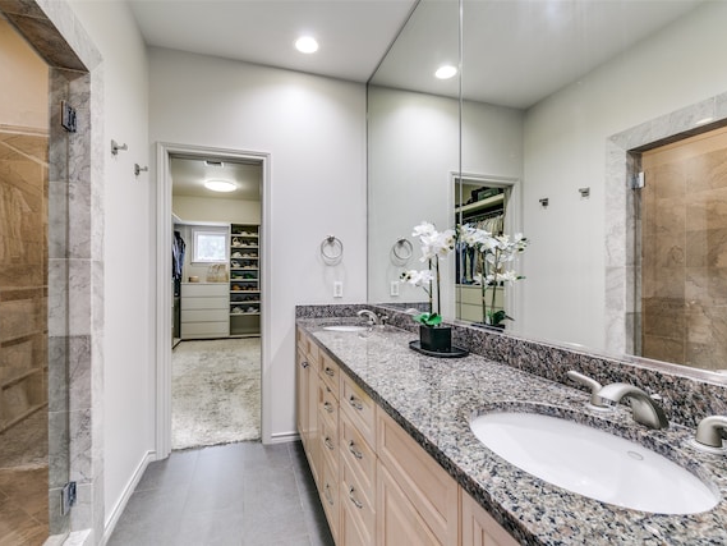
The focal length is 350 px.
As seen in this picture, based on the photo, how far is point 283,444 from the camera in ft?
8.07

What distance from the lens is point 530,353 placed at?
4.02 ft

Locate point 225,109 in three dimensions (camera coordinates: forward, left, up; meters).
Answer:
(2.40, 0.96, 1.14)

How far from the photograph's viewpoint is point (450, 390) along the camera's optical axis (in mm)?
1030

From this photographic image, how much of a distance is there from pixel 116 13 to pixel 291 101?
1.09 meters

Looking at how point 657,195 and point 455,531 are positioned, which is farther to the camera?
point 657,195

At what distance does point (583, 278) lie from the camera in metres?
1.25

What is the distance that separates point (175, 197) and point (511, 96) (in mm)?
6069

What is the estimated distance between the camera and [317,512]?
5.80 feet

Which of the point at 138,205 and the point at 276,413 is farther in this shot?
the point at 276,413

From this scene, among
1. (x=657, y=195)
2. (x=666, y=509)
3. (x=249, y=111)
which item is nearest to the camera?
(x=666, y=509)

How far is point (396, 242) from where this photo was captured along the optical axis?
250cm

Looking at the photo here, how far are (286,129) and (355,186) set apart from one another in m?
0.65

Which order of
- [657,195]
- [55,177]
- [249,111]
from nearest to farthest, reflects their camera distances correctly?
[657,195] < [55,177] < [249,111]

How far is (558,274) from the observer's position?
1.34 meters

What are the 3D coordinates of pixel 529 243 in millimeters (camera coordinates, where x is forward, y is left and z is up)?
(1447, -679, 121)

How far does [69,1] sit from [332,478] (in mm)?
2119

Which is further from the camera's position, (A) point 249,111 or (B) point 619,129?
(A) point 249,111

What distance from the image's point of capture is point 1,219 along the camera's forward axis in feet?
5.94

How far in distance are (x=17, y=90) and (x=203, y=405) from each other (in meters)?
2.54

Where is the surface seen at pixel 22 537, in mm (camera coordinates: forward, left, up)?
(1426, 1433, -1110)

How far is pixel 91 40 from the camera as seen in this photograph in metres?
1.43

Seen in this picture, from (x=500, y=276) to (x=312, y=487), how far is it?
5.10 ft
